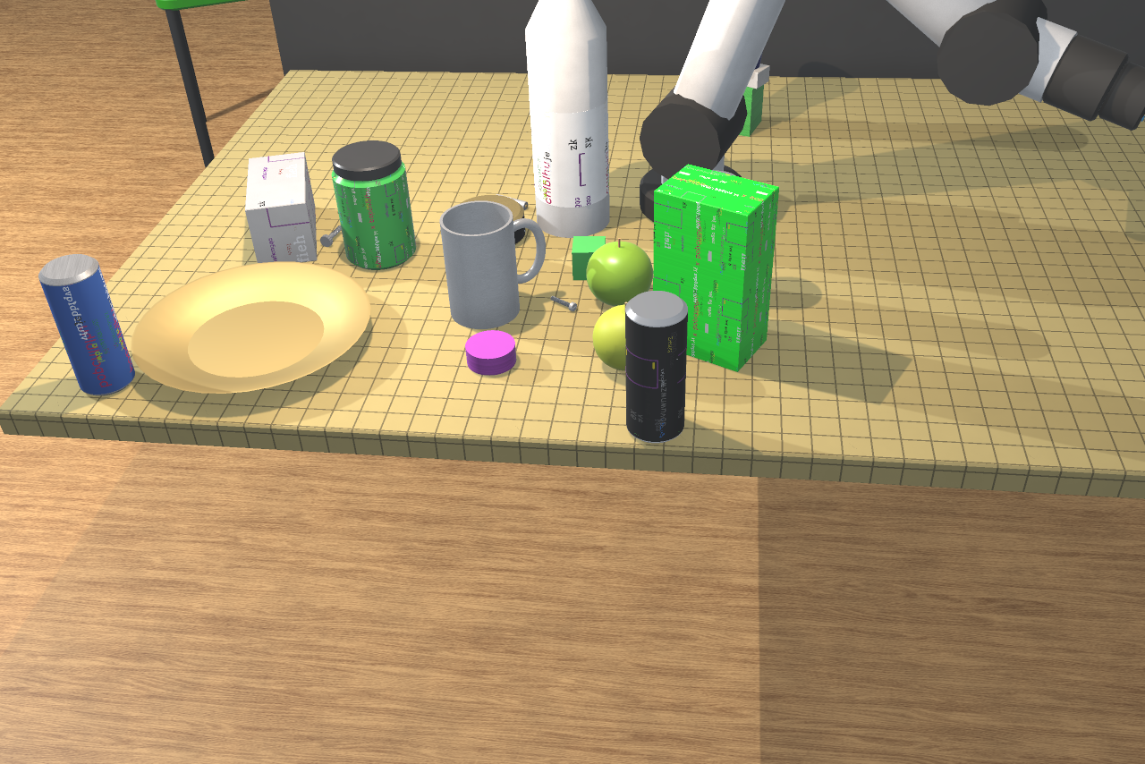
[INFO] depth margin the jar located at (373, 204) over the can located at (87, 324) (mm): 169
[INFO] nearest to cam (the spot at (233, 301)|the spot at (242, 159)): spot at (233, 301)
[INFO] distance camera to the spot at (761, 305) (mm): 1083
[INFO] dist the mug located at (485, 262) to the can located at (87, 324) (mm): 379
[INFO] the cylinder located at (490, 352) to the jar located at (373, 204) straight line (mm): 243
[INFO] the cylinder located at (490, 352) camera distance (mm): 1093
